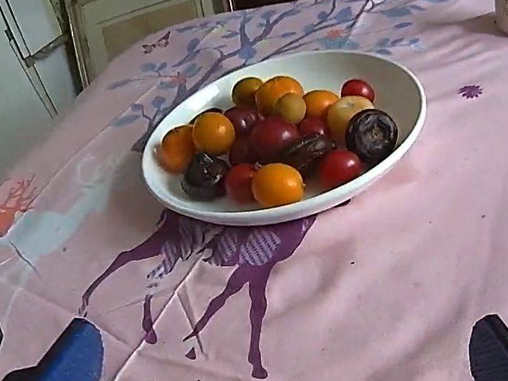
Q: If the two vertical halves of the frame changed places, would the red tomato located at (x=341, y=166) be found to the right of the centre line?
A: No
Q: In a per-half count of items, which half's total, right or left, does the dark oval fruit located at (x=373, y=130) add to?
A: Right
